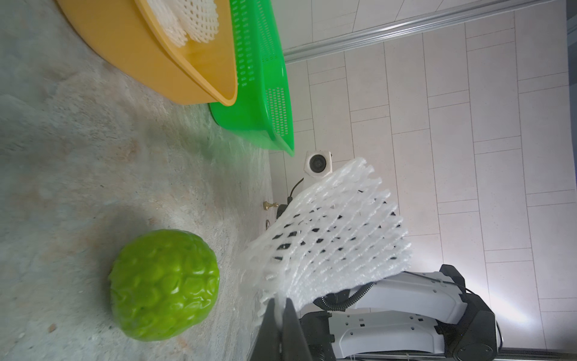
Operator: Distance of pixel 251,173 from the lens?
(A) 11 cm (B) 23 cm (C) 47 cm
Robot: (C) 47 cm
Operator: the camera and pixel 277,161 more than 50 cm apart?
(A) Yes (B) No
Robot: (A) Yes
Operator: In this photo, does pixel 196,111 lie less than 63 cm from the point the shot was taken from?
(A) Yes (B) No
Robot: (A) Yes
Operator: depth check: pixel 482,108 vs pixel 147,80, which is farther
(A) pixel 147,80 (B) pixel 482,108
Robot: (B) pixel 482,108
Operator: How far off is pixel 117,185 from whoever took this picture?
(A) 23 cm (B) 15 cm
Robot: (B) 15 cm
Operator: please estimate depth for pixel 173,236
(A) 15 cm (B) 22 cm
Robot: (A) 15 cm
